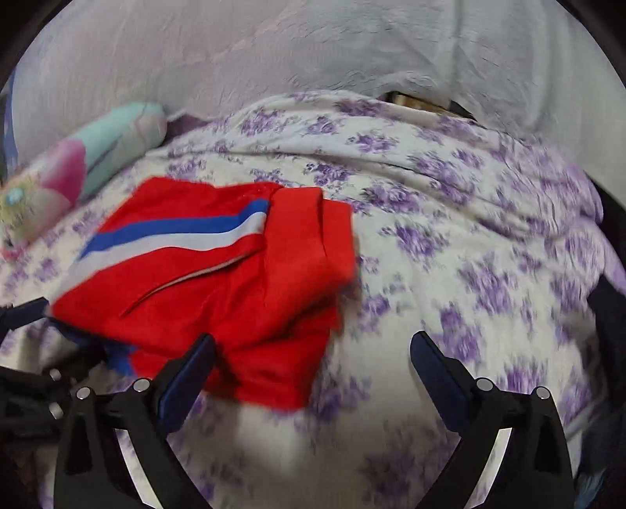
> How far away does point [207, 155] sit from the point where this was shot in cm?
32.3 cm
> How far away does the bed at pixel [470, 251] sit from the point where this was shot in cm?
20.1 cm
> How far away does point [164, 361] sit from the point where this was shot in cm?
10.5 cm
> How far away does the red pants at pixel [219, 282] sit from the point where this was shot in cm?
12.9 cm
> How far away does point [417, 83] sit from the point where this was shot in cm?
29.4 cm
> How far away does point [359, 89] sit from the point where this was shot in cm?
32.1 cm
